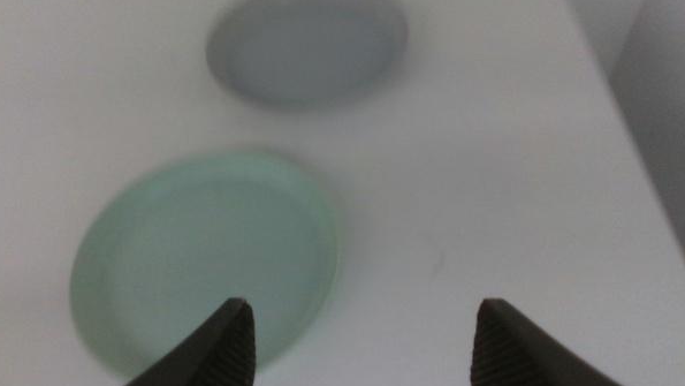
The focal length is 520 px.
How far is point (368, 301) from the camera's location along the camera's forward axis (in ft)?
1.132

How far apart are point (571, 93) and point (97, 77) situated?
421mm

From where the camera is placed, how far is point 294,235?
14.78 inches

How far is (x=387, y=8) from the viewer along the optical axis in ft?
1.654

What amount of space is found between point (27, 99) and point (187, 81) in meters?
0.151

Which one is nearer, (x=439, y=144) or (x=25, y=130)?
(x=439, y=144)

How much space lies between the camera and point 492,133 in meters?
0.412

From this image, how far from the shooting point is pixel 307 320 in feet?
1.093

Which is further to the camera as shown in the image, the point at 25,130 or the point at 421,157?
the point at 25,130

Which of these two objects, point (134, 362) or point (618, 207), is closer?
point (134, 362)

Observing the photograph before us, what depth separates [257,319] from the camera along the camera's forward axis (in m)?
0.343

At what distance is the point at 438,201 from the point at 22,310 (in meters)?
0.306

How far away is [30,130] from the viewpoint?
45.3cm

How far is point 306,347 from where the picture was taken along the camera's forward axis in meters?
0.333

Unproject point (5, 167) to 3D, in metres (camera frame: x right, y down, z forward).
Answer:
(-0.283, -0.021, 0.431)

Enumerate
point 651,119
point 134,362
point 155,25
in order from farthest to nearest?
point 651,119, point 155,25, point 134,362

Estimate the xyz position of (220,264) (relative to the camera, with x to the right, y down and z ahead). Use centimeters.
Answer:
(-8.7, 5.1, 36.8)

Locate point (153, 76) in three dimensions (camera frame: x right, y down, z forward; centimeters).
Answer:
(-17.6, -10.8, 48.3)

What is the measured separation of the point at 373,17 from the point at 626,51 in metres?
0.369

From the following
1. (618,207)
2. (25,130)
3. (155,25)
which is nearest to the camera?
(618,207)

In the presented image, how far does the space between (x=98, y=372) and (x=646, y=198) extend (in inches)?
15.27

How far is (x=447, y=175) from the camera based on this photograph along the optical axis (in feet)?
1.295

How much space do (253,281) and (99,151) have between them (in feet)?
0.612
